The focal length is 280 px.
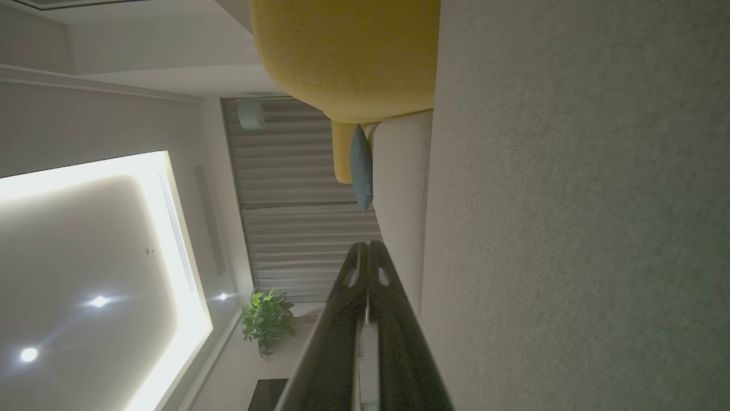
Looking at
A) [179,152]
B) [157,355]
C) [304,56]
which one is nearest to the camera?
[304,56]

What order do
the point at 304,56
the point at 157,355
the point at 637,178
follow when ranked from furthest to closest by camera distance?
1. the point at 157,355
2. the point at 304,56
3. the point at 637,178

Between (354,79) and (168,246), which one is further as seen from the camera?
(168,246)

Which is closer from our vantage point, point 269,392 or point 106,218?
point 106,218

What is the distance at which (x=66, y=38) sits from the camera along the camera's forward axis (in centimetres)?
154.7

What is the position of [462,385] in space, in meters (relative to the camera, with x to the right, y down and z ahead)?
(0.102, 0.167, 0.295)

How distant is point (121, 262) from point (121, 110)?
1.304 meters

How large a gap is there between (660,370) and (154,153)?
137.69 inches

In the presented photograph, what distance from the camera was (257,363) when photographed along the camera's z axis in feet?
11.177

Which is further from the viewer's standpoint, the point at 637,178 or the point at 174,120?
the point at 174,120

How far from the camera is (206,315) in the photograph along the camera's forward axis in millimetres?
3529

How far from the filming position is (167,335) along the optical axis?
2.964 metres

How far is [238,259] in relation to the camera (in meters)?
4.225

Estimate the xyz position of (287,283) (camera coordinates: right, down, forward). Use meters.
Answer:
(-1.228, 0.870, 4.434)

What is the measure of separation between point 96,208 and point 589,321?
300.1cm

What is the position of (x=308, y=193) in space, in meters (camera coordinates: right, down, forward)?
(-0.799, -0.495, 3.960)

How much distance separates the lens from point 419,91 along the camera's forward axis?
536mm

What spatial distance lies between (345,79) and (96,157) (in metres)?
2.570

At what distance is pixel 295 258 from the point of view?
14.076 ft

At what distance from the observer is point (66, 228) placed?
6.217 ft

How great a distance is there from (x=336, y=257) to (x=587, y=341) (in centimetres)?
417.4

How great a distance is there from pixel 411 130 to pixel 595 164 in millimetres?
612

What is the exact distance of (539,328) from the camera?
17.5cm
